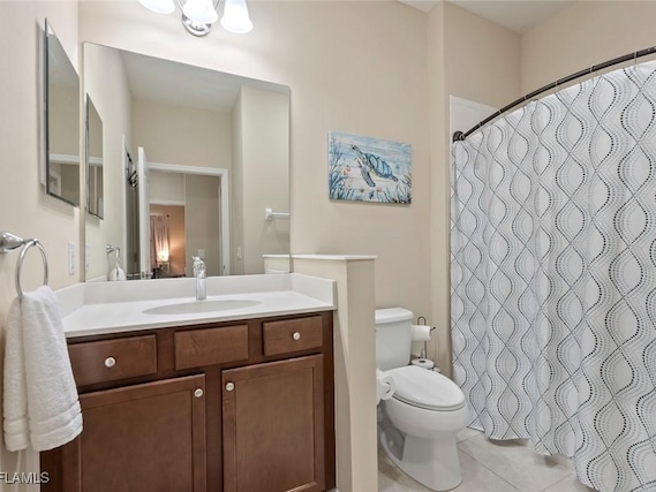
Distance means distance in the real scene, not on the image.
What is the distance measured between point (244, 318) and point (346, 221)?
972 millimetres

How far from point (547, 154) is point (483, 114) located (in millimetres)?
823

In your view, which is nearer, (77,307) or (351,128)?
(77,307)

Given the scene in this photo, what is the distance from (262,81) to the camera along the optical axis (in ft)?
5.86

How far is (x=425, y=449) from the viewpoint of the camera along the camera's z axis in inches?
61.5

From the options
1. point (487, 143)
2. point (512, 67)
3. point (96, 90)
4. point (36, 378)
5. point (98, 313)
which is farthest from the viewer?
point (512, 67)

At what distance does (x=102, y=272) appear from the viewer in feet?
4.95

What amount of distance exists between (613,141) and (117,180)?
86.0 inches

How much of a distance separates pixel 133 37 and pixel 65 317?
1272 millimetres

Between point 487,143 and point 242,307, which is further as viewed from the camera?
point 487,143

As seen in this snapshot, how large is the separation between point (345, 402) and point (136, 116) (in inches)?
63.7

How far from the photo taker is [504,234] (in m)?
1.83

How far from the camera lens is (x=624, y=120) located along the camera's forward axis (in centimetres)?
131

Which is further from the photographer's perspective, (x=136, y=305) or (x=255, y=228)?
(x=255, y=228)

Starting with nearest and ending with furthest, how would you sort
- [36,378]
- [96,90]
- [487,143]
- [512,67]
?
1. [36,378]
2. [96,90]
3. [487,143]
4. [512,67]

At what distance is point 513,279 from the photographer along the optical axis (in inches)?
70.5

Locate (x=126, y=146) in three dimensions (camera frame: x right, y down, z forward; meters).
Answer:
(-0.94, -0.46, 1.58)

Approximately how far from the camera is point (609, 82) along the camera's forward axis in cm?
135

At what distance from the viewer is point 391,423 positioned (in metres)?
1.79

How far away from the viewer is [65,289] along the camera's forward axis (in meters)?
1.19

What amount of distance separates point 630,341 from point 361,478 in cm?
124

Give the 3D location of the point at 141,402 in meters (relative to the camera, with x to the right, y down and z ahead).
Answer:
(-0.60, 0.51, 1.09)

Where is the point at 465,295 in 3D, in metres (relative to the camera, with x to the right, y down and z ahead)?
(0.87, 0.31, 2.06)
